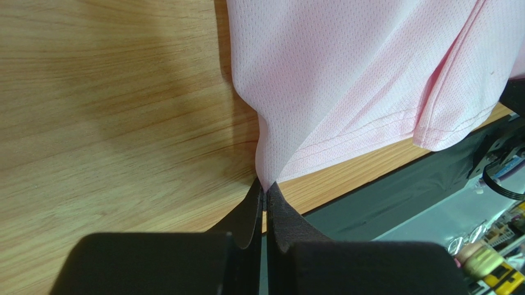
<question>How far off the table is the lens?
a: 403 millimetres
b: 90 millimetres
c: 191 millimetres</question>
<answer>b</answer>
